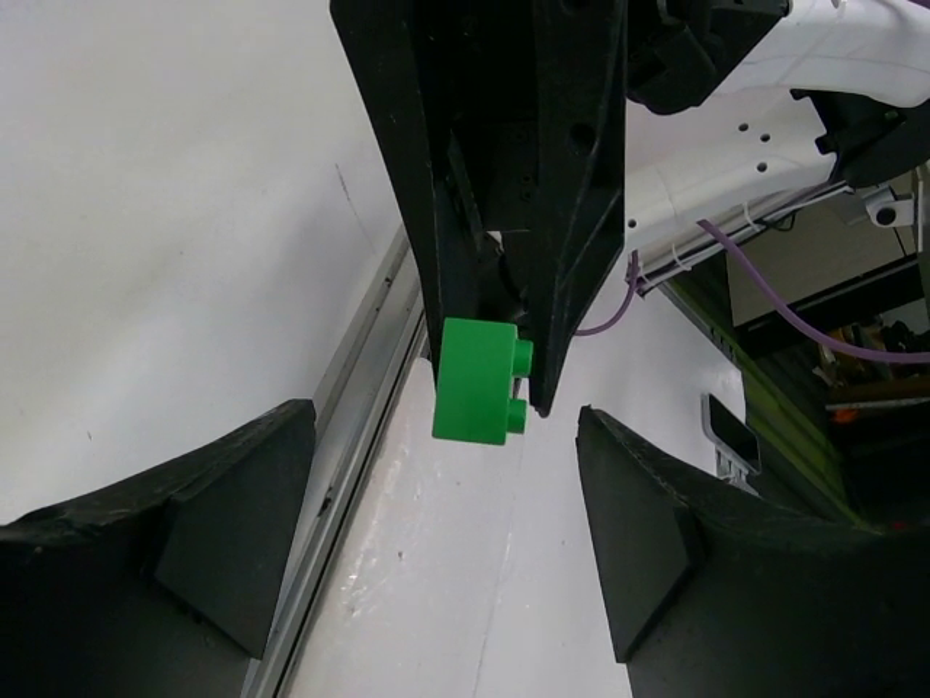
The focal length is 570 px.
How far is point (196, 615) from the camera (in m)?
0.09
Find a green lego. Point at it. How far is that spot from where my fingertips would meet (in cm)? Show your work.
Where the fingertips would meet: at (441, 418), depth ≈ 14.9 cm
Green lego: at (480, 381), depth ≈ 15.1 cm
Ahead = object depth - fingertip depth = 15.1 - 14.9 = 0.2 cm
Right of the fingertips ≈ 1.0 cm
Down from the fingertips ≈ -0.9 cm
Total distance = sqrt(ahead^2 + right^2 + down^2) = sqrt(0.2^2 + 1.0^2 + (-0.9)^2) = 1.4 cm
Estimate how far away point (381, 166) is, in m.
0.59
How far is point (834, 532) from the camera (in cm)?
6.8
